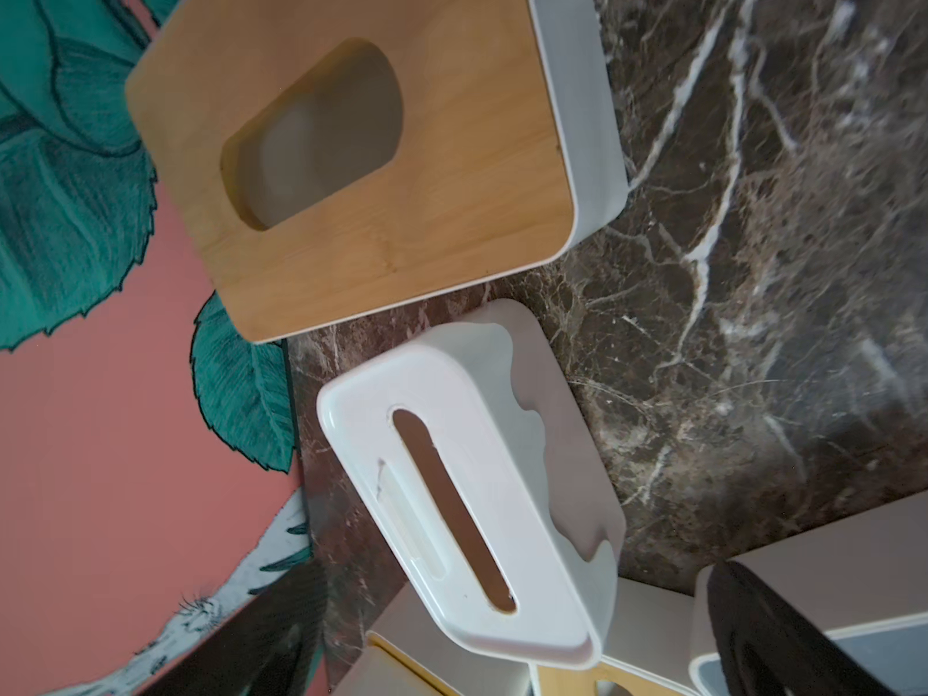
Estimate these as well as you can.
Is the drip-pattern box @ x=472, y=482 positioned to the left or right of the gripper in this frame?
left
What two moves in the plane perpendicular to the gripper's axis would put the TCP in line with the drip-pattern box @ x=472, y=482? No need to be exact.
left by 2 centimeters, then down by 5 centimeters
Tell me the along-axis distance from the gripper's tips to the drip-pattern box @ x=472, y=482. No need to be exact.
9 centimeters
